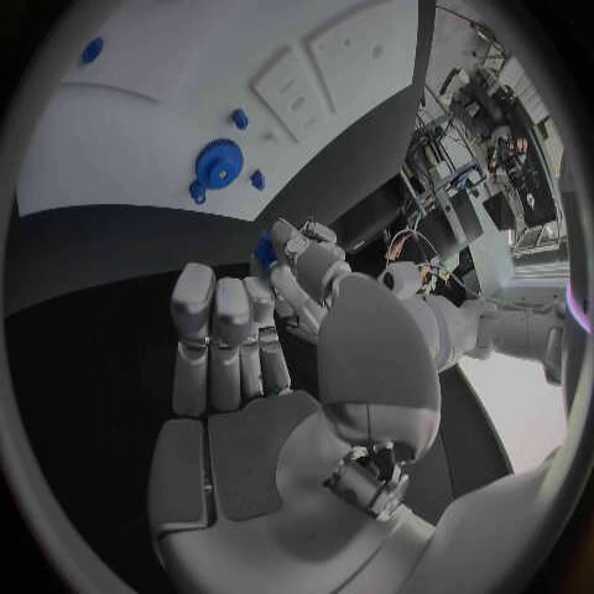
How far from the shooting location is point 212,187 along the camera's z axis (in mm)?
178

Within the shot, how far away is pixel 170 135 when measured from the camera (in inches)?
4.16

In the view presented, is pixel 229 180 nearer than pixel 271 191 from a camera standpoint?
Yes

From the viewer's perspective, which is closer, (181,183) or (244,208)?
(181,183)

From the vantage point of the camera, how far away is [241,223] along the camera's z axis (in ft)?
1.106

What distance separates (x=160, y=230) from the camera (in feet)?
0.674

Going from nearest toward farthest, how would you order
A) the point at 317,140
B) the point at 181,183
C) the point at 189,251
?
the point at 181,183 → the point at 317,140 → the point at 189,251

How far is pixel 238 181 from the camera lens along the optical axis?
22.1 cm

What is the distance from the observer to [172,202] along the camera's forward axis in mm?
175

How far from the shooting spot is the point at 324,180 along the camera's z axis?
0.355m

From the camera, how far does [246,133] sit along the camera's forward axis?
15.7 centimetres

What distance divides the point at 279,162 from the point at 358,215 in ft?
4.279

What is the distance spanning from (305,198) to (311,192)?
0.021 meters

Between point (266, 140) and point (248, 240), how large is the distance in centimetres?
26.3

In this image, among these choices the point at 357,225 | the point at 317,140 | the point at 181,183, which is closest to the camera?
the point at 181,183

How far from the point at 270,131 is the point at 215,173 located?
0.268ft

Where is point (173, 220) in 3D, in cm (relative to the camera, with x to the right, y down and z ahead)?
(-18.2, -9.4, 20.9)

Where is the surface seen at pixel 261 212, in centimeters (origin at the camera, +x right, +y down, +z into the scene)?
(-6.6, -14.8, 34.3)

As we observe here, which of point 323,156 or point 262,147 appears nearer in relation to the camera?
point 262,147

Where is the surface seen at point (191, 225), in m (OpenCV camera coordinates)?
(-0.172, -0.097, 0.245)

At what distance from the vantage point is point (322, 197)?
432 millimetres

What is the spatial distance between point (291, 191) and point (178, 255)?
26.1cm

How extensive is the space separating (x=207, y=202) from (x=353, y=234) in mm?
1387
